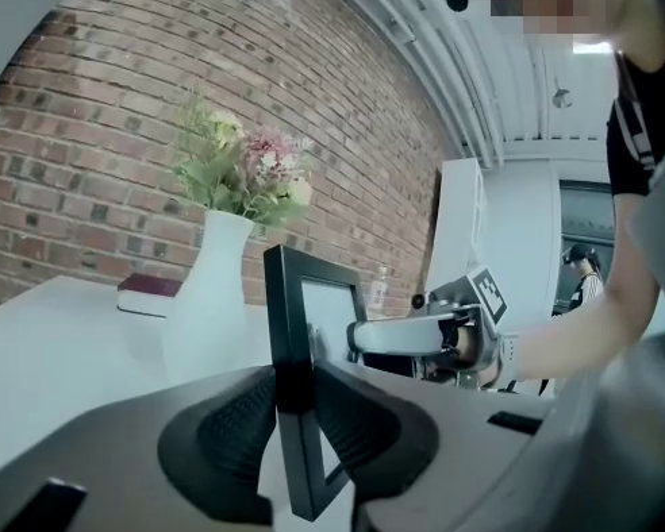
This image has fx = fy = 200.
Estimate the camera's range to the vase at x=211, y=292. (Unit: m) About 0.188 m.
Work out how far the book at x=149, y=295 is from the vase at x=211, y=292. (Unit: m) About 0.233 m.
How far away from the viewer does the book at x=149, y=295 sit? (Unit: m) About 0.285 m.
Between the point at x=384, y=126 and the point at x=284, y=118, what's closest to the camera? The point at x=284, y=118.
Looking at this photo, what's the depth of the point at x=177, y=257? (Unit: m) About 0.435 m.
